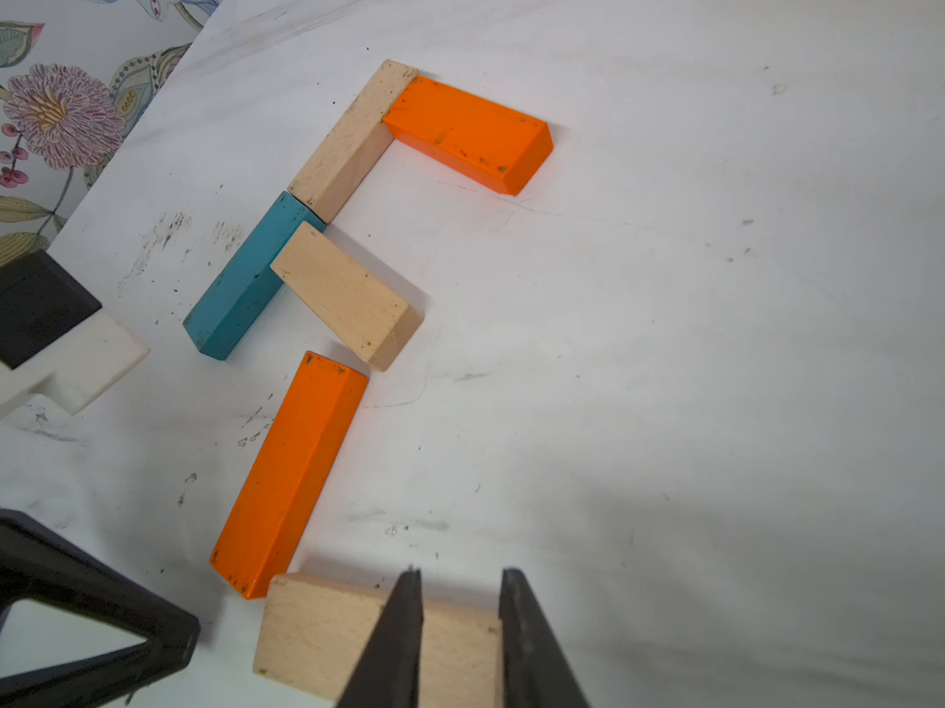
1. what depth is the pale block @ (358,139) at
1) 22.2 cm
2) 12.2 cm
1)
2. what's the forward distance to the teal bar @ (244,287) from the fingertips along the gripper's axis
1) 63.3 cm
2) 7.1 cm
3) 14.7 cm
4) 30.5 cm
3)
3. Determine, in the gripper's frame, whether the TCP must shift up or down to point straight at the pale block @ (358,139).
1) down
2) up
2)
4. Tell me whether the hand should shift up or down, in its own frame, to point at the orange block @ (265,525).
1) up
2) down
2)
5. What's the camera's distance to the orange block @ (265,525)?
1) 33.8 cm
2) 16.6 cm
2)
